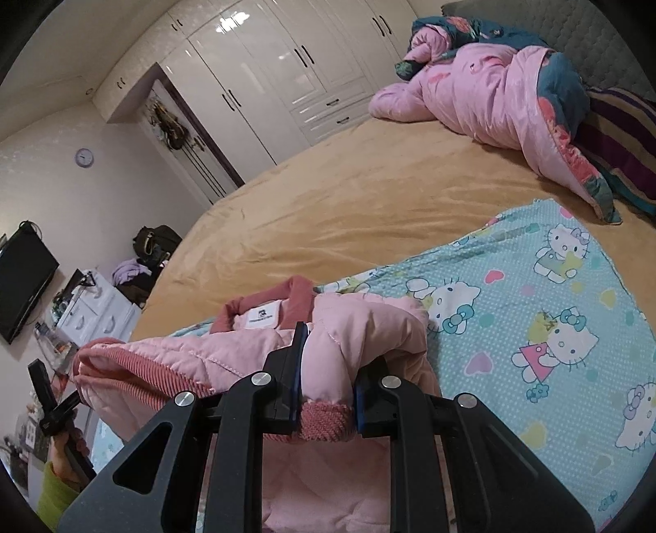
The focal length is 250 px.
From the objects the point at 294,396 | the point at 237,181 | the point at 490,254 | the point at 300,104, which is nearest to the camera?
the point at 294,396

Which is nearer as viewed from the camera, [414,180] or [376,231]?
[376,231]

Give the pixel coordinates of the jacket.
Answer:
(230, 353)

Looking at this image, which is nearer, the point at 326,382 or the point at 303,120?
the point at 326,382

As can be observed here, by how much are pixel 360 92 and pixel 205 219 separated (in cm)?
181.3

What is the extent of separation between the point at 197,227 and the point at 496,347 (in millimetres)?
1622

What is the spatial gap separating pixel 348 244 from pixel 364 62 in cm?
224.7

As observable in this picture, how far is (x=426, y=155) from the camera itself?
67.5 centimetres

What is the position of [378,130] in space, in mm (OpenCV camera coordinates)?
(261, -689, 1098)

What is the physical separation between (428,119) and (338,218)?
70.6cm

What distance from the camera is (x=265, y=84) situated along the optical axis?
185.0 cm

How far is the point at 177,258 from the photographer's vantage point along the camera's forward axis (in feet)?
3.88

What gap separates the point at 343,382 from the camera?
0.08 meters

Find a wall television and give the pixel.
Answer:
[25, 279]

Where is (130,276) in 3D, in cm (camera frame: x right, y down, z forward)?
(-150.8, 5.4, 151.6)

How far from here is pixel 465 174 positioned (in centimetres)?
50.8

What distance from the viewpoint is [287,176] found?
3.903 ft

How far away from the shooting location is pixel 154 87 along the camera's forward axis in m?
1.80

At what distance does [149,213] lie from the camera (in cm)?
230.0

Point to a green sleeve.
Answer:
(58, 492)
